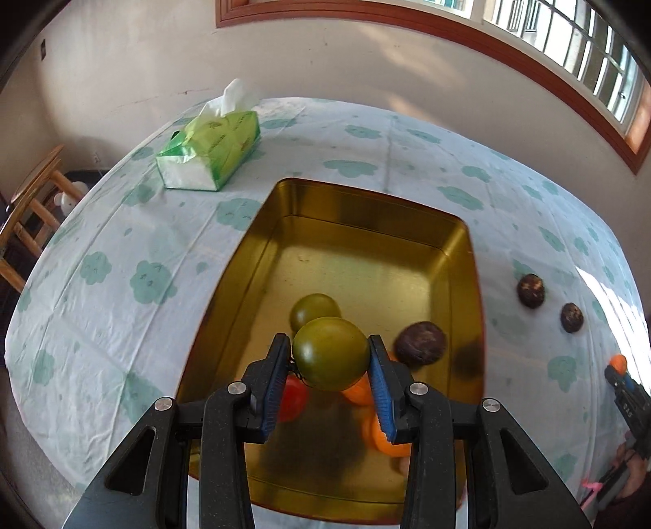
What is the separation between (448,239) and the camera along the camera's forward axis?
0.723 feet

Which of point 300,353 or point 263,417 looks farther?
point 300,353

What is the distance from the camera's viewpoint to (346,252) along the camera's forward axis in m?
0.229

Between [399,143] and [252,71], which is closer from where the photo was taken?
[399,143]

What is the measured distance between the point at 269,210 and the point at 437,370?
19.1 centimetres

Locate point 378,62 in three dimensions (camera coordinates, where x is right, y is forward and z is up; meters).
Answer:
(0.141, 0.487, 0.579)

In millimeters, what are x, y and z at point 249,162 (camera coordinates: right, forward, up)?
(-104, 305, 154)

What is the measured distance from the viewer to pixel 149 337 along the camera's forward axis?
172mm

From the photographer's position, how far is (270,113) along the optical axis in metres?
0.407

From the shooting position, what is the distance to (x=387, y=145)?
35.2 centimetres

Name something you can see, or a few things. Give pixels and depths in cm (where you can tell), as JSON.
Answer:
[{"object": "green tomato", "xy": [330, 353], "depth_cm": 9.9}, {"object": "red fruit", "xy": [292, 398], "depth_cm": 13.8}, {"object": "wooden chair", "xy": [45, 213]}, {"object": "green tissue pack", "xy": [212, 153], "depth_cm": 23.7}, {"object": "gold tin box", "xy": [366, 212], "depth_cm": 22.5}, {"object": "dark brown fruit", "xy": [421, 343], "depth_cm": 16.3}]

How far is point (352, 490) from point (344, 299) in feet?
0.498

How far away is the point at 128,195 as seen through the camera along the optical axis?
0.883 ft

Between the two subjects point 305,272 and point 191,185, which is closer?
point 305,272

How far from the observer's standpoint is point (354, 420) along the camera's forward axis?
0.503 feet

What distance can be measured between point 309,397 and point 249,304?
87 millimetres

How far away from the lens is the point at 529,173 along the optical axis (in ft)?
1.297

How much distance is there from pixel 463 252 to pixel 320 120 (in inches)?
13.90
